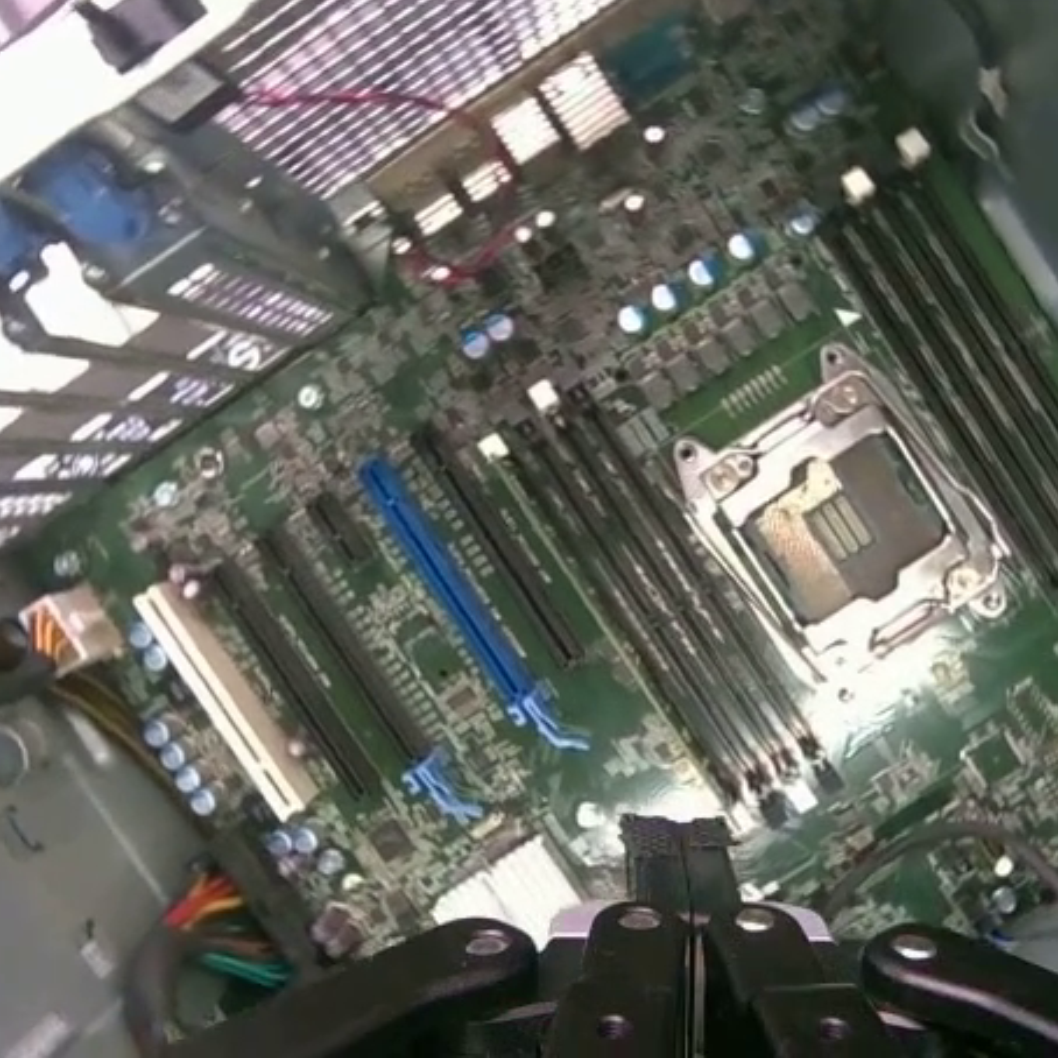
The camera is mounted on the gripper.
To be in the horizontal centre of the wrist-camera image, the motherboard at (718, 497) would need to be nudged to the left.
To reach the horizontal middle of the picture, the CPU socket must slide left.
